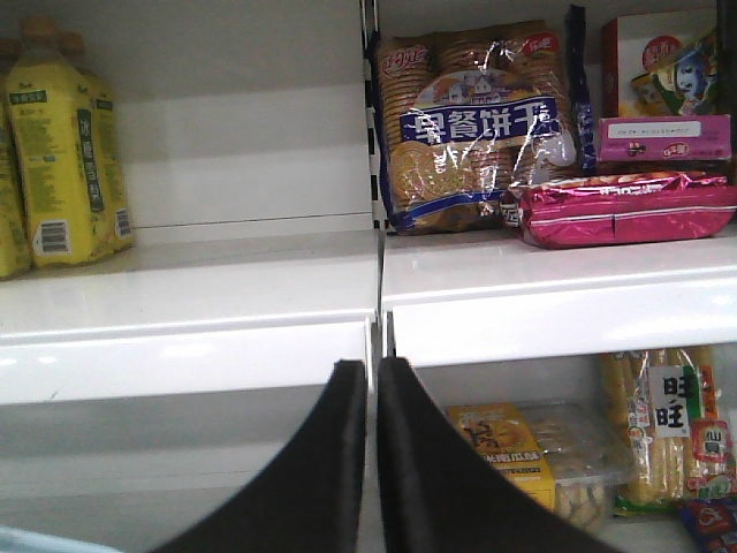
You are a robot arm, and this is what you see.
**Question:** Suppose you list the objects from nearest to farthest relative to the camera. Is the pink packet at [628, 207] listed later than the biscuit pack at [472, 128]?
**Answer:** No.

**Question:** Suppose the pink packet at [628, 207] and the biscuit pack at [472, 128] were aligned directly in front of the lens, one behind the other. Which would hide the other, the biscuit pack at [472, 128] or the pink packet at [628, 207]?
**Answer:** The pink packet.

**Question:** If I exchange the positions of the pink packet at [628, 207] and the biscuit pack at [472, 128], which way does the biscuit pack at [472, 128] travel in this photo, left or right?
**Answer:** Right.

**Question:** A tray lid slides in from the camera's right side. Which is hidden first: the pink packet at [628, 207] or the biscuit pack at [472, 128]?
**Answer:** The pink packet.

